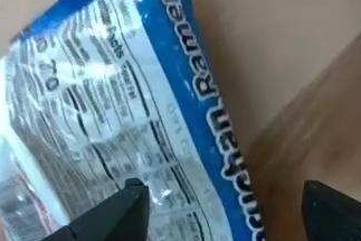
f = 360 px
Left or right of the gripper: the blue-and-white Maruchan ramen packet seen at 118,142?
Left
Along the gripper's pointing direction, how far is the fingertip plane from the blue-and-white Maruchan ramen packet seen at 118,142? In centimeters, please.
1.6 centimeters
